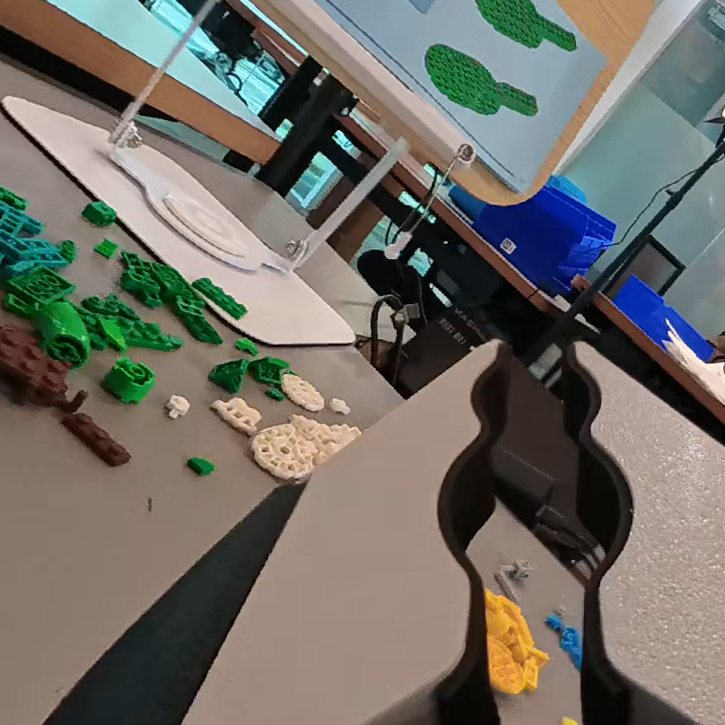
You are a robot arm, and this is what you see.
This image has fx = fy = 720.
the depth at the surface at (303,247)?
59.0 cm
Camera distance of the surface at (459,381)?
11.8 cm
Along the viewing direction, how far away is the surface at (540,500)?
49.6 cm
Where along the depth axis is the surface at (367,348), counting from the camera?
63.1 cm
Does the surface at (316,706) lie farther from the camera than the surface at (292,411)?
No
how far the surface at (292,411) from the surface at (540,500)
19.4 cm
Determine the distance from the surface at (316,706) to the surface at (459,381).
6.1 cm
